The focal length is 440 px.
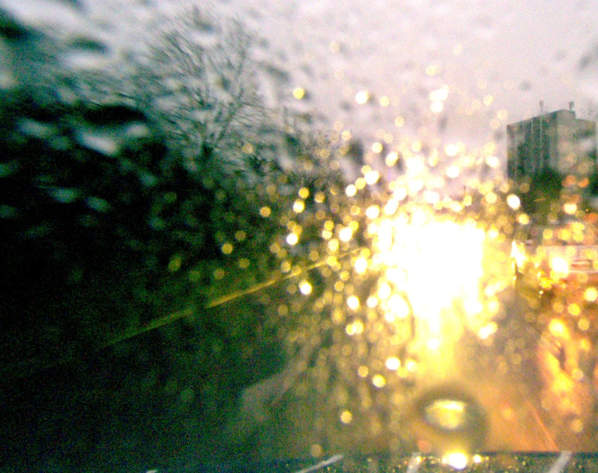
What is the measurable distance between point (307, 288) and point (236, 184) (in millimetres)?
16665

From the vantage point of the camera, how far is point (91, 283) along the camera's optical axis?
12.1 meters

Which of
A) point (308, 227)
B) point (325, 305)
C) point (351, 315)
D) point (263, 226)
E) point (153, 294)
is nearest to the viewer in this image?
point (351, 315)

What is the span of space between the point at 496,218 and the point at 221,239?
127ft

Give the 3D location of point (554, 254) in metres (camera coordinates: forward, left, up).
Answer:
(8.49, -5.45, -0.40)

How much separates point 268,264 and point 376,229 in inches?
1628

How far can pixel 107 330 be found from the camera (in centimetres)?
827

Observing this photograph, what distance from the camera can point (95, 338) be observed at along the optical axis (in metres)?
7.72

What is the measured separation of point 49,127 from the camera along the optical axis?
53.3 feet

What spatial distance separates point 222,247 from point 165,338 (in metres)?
10.8

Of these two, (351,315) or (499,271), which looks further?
(499,271)

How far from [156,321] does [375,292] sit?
4879 mm

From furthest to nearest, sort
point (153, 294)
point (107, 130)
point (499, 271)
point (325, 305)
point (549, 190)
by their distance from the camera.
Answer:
point (549, 190) → point (107, 130) → point (499, 271) → point (153, 294) → point (325, 305)

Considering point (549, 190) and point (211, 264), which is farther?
point (549, 190)

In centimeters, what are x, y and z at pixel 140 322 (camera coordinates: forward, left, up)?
(862, 255, -147)

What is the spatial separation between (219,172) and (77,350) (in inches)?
784

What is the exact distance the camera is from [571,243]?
8333mm

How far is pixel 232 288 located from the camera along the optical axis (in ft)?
40.6

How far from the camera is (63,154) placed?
52.9ft

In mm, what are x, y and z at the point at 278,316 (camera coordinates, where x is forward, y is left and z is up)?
(9042, 299, -1541)

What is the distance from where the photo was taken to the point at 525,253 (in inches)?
370

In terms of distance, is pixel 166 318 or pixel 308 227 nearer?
pixel 166 318

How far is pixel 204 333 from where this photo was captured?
8.13m
